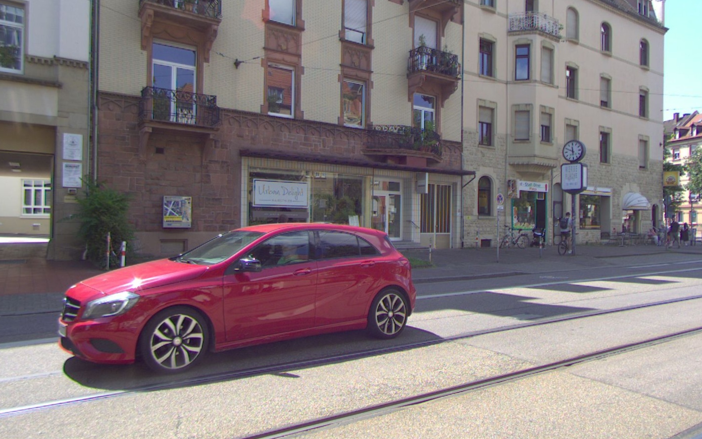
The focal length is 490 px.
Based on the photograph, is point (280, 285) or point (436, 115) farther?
point (436, 115)

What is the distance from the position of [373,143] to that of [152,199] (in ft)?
31.2

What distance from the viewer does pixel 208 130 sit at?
16.3 metres

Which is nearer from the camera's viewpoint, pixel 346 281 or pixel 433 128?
pixel 346 281

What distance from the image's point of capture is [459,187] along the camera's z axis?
24298mm

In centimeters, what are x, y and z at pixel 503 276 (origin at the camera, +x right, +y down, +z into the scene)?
(426, 151, 1368)

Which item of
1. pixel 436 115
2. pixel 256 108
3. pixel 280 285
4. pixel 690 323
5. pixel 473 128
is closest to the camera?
pixel 280 285

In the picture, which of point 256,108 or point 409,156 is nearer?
point 256,108

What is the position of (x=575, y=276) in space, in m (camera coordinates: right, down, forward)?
(6.21, 1.52, 13.53)

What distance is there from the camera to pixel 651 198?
1407 inches

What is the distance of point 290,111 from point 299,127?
0.71 m

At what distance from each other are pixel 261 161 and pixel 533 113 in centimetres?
1543

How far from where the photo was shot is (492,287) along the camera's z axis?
1098 cm

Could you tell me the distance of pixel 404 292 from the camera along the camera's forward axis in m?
6.55

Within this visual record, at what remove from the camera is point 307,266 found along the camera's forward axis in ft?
18.5

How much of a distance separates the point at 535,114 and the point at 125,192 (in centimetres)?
2086

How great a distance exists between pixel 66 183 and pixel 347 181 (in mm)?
14264

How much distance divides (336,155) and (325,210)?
4.52 m

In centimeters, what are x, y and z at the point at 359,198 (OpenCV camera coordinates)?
(38, -87, 2129)

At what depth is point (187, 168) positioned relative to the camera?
16.8m

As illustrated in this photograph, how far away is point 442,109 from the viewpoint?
2380 cm

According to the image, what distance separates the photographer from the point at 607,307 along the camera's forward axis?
8.39 meters

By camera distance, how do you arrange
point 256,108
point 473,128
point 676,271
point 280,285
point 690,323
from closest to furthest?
point 280,285 → point 690,323 → point 676,271 → point 256,108 → point 473,128
